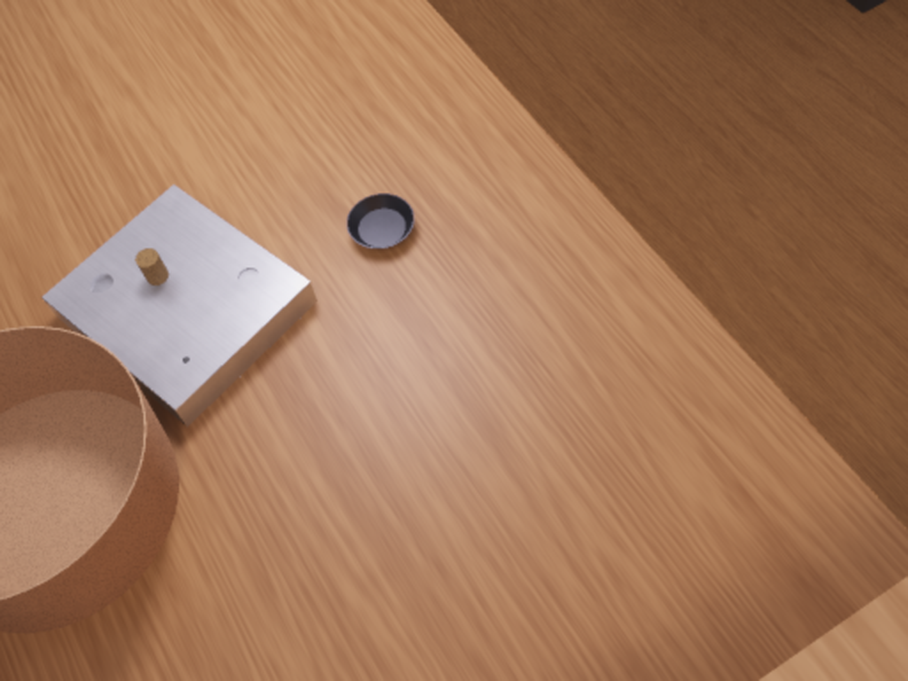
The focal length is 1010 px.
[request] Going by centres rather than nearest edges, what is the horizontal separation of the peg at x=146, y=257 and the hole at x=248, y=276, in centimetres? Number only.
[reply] 8
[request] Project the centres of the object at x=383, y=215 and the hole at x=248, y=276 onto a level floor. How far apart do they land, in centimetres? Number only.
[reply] 13
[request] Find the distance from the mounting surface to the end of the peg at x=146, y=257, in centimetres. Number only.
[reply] 3
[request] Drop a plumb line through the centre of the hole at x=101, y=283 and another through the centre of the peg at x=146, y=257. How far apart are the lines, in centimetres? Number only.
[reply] 5
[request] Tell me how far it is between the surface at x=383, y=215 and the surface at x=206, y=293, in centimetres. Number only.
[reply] 17
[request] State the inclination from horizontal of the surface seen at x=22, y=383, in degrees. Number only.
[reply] 86
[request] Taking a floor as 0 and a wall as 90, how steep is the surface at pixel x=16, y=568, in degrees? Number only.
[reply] 0
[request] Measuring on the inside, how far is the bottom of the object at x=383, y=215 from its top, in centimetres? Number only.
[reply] 1
